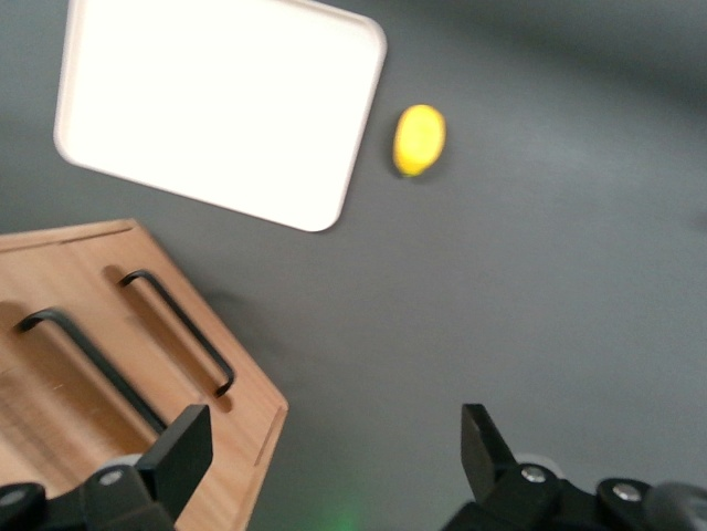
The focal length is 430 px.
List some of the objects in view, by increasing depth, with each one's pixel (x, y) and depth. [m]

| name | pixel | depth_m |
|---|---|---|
| wooden cabinet | [61, 418] | 0.306 |
| yellow lemon | [419, 142] | 0.508 |
| white tray | [260, 108] | 0.541 |

